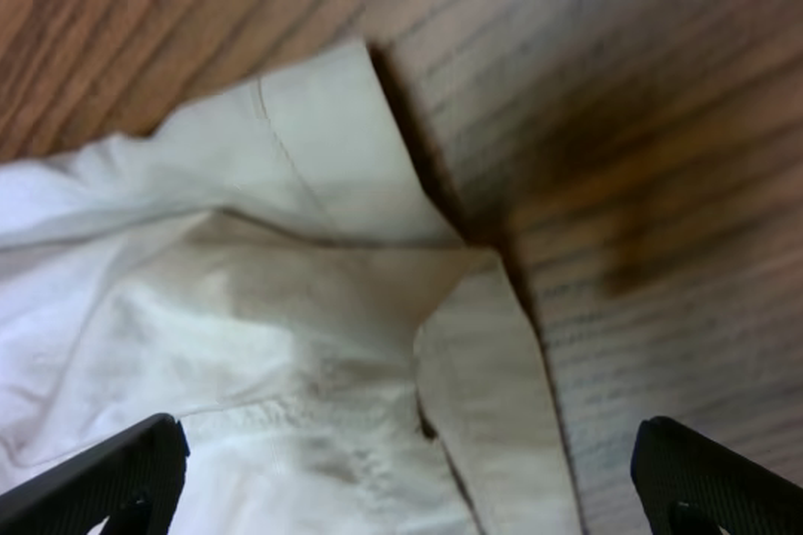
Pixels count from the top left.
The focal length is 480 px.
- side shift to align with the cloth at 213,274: 5.7 cm to the left
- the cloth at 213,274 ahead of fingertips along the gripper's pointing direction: 5.4 cm
